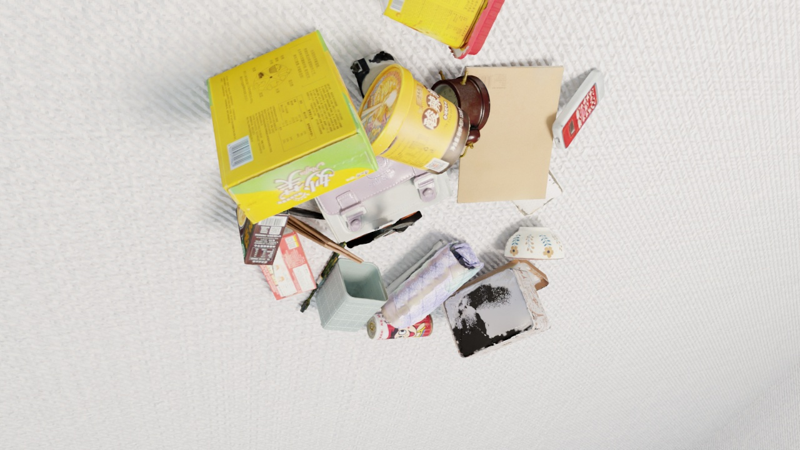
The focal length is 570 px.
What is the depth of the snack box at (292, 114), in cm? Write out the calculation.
Edge pixels: (219, 170), (356, 110)
Actual span ≈ 17.5 cm
Apparent span = √((356 − 219)² + (170 − 110)²) = 150 px
Depth = focal length × actual span ÷ apparent span = 570 × 17.5 ÷ 150 = 66.5 cm
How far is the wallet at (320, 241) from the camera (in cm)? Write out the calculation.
Edge pixels: (287, 220), (362, 262)
Actual span ≈ 13.5 cm
Apparent span = √((362 − 287)² + (262 − 220)²) = 86 px
Depth = focal length × actual span ÷ apparent span = 570 × 13.5 ÷ 86 = 89.5 cm
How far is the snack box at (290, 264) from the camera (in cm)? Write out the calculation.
Edge pixels: (285, 229), (309, 291)
Actual span ≈ 11.4 cm
Apparent span = √((309 − 285)² + (291 − 229)²) = 66 px
Depth = focal length × actual span ÷ apparent span = 570 × 11.4 ÷ 66 = 98.5 cm
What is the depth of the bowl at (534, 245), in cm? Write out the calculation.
Edge pixels: (504, 248), (564, 249)
Actual span ≈ 11.5 cm
Apparent span = √((564 − 504)² + (249 − 248)²) = 60 px
Depth = focal length × actual span ÷ apparent span = 570 × 11.5 ÷ 60 = 109.2 cm
